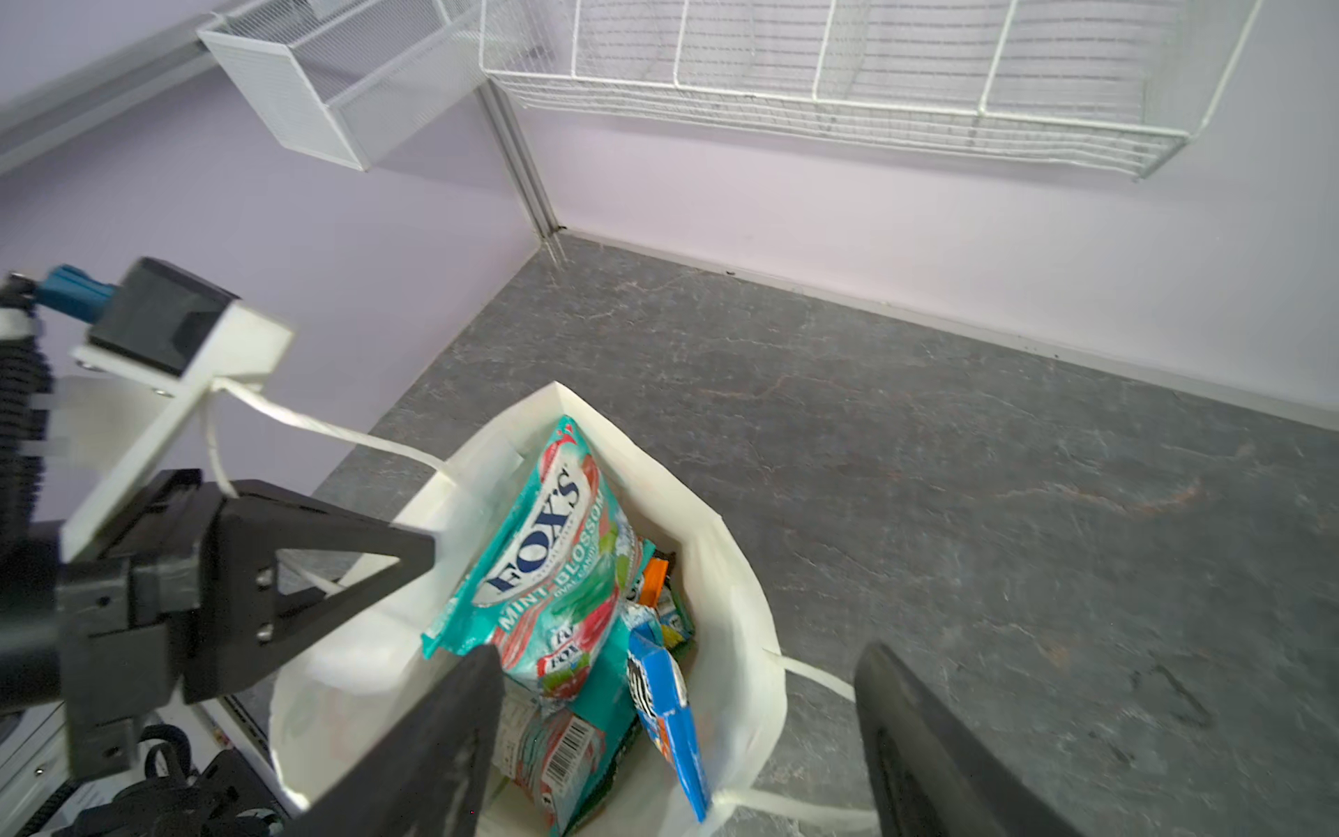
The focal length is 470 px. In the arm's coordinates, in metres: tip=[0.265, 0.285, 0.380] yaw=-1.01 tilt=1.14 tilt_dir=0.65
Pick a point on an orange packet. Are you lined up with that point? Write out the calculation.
Orange packet: at (656, 579)
Going straight down, the gripper lands at: (734, 738)
Offset right in the picture ≈ -0.051 m
Offset up in the picture ≈ 0.091 m
Picture right, in the arm's axes = (cos(yaw), sin(yaw)) = (cos(-1.01), sin(-1.01)) = (0.532, -0.847)
Picture up, in the arm's axes = (-sin(yaw), cos(yaw)) = (0.847, 0.532)
Move = offset right × picture right + offset up × picture up = -0.051 × (0.532, -0.847) + 0.091 × (0.847, 0.532) = (0.050, 0.092) m
New position = tip + move = (0.265, 0.285) + (0.050, 0.092) = (0.315, 0.377) m
Length of the move = √(0.050² + 0.092²) = 0.105 m
Lined up (within 0.02 m)? 0.105 ≥ 0.02, so no
